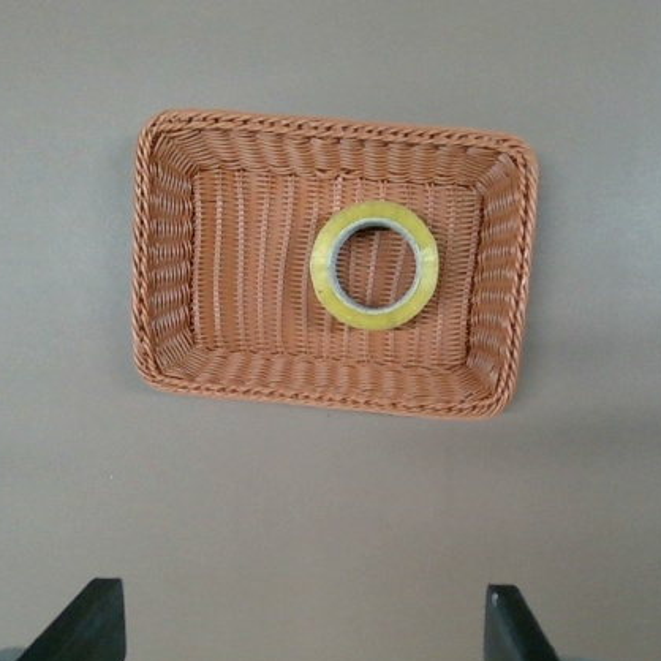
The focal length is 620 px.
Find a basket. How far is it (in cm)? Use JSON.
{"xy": [168, 255], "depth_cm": 56.6}
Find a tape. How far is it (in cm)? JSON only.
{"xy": [373, 264], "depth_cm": 58.7}
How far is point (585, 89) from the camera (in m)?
0.554
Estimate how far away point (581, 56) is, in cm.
54.9
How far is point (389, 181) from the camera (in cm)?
57.3
